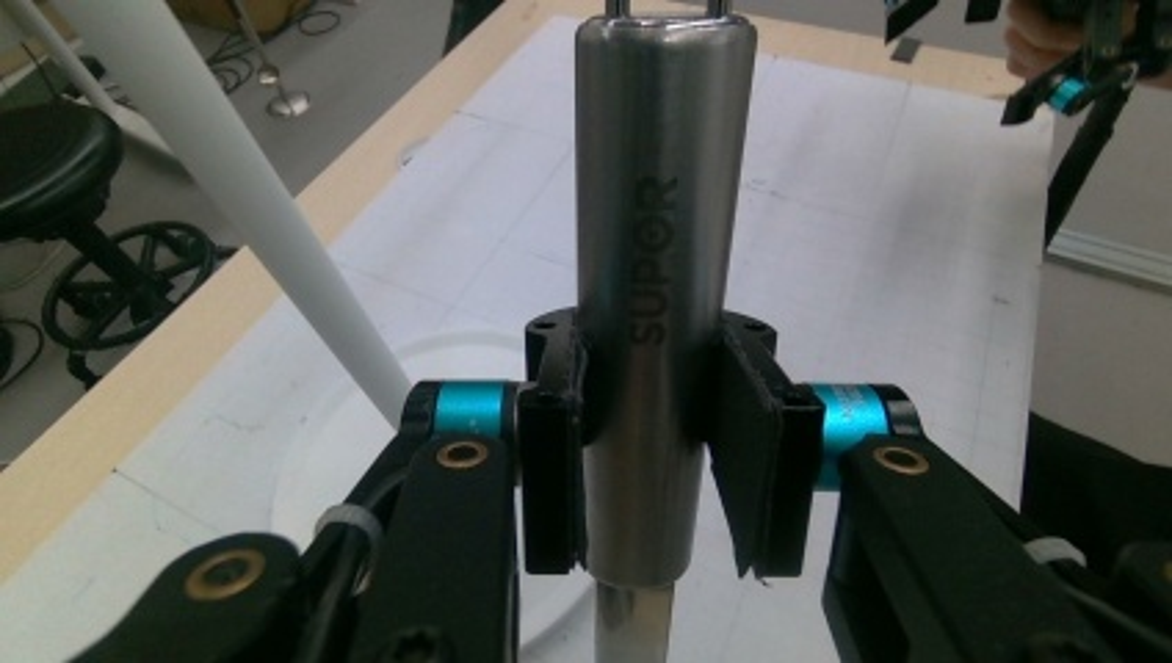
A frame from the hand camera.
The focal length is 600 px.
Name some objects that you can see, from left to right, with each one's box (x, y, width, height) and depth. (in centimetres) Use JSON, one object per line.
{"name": "black stool", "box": [0, 102, 218, 285], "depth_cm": 89.4}
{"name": "white pole", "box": [55, 0, 354, 428], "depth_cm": 13.5}
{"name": "white round plate", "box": [271, 332, 321, 314], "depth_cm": 37.1}

